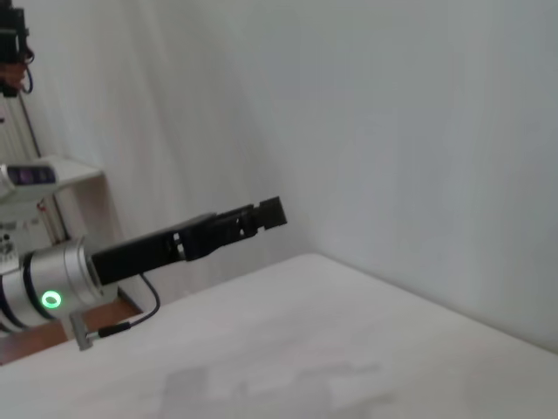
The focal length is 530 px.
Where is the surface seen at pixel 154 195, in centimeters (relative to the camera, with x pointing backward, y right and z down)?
(-139.3, -34.3, -3.9)

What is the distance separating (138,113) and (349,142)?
78.9 cm

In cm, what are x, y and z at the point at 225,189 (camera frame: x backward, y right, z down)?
(-102.9, -11.6, -4.1)

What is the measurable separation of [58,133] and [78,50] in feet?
2.222

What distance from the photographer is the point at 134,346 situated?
65.0cm

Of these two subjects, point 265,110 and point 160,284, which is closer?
point 265,110

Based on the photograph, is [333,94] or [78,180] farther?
[78,180]

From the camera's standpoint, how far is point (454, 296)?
60.7 cm

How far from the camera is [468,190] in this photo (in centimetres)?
54.6

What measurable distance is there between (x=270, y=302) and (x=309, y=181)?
0.636 ft

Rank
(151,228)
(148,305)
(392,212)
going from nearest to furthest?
(392,212) < (151,228) < (148,305)

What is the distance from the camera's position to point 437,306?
2.044ft

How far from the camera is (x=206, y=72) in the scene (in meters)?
0.953

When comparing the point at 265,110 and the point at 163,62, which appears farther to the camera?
the point at 163,62

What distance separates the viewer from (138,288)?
1927 mm

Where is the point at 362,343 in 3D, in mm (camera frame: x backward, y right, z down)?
(-575, 84, 144)

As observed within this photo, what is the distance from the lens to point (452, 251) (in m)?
0.588

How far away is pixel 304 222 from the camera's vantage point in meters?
0.826

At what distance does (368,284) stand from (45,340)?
1.828m

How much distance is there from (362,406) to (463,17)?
0.370 m

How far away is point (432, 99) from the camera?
0.551m

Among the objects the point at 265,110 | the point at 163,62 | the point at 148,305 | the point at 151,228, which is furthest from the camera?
the point at 148,305

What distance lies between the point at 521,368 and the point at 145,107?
1.023m
